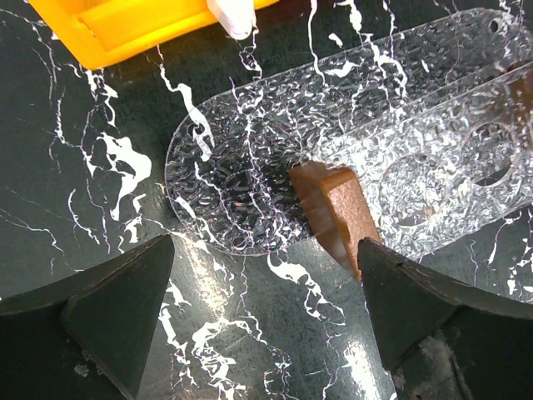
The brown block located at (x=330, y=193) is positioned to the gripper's right.
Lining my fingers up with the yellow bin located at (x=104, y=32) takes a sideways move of 8.3 centimeters left.
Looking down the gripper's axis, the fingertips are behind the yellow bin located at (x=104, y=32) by 9.2 centimeters.
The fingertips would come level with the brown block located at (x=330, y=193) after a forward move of 2.4 centimeters.
